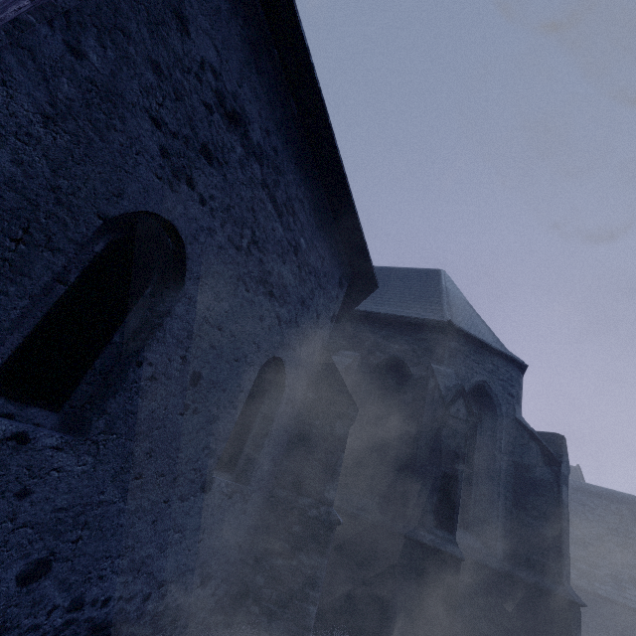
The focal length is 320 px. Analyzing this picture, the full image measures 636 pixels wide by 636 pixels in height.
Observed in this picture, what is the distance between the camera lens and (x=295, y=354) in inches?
233

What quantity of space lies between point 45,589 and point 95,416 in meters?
1.37

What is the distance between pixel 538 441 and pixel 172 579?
833cm

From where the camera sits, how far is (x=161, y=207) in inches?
124

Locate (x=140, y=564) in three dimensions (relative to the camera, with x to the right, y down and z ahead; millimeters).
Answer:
(-1880, 2618, 3371)

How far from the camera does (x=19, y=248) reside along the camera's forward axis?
221cm

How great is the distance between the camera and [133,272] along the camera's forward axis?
3166 millimetres

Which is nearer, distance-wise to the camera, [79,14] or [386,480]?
[79,14]

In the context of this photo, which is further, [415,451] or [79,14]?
[415,451]

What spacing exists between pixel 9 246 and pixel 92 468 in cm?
194

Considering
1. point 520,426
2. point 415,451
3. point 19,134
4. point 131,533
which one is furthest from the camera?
point 520,426

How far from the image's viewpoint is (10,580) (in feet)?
7.76

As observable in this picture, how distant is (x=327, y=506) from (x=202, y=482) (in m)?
2.44

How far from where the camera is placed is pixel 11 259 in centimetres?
218

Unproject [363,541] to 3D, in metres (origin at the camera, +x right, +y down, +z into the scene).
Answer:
(0.92, 4.52, 6.44)

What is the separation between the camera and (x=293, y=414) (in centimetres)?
609

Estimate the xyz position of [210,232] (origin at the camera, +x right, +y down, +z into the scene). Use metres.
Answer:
(-1.27, -1.01, 3.74)

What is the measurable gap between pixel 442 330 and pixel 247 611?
741cm

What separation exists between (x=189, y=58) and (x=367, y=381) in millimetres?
7748

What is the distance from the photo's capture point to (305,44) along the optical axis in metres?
4.15

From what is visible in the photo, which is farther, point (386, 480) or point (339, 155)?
point (386, 480)

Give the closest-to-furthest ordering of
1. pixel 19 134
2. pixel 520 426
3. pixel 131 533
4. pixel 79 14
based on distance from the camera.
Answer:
pixel 19 134, pixel 79 14, pixel 131 533, pixel 520 426

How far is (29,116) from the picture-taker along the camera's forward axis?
2.18 metres
